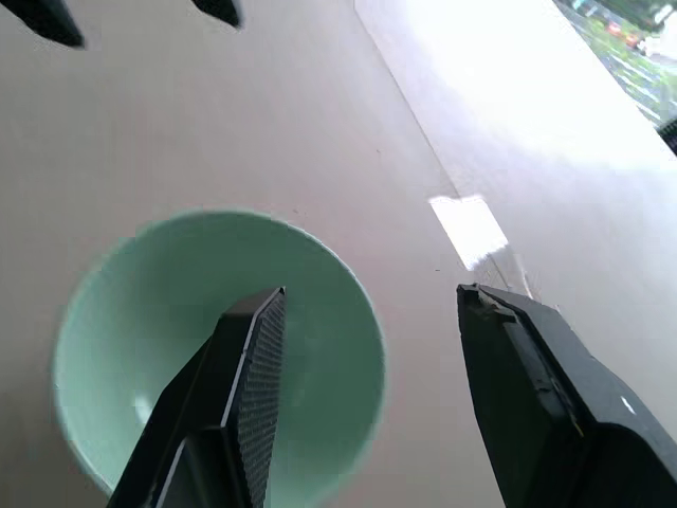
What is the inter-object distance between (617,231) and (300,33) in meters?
0.357

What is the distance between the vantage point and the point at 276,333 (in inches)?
3.56

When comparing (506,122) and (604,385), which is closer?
(604,385)

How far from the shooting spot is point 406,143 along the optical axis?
13.51 inches

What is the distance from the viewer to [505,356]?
73 millimetres

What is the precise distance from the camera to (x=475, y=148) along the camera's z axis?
1.252 feet

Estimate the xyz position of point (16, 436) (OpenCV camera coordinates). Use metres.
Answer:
(-0.121, 0.070, 0.158)

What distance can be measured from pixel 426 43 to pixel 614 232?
0.271 m

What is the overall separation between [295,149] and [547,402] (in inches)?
10.07

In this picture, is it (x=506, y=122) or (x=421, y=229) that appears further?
(x=506, y=122)

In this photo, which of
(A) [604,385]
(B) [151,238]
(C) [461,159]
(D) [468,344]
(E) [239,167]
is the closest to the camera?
(A) [604,385]

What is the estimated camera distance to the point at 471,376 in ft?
0.305

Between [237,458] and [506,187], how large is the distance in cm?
36.4

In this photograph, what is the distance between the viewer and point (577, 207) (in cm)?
40.6

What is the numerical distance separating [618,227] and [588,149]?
11.4 cm

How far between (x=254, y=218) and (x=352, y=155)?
0.521 feet

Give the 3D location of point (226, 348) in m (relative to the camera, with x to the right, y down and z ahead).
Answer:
(-0.018, 0.016, 0.071)

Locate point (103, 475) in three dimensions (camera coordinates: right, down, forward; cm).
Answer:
(-6.6, 6.4, 12.0)

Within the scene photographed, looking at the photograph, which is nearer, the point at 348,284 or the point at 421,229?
the point at 348,284

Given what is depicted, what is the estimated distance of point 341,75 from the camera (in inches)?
13.86

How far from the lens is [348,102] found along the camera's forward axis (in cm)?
33.8

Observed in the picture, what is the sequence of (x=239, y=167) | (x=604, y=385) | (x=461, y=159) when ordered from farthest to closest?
(x=461, y=159)
(x=239, y=167)
(x=604, y=385)

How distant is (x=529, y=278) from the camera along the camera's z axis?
0.326 meters
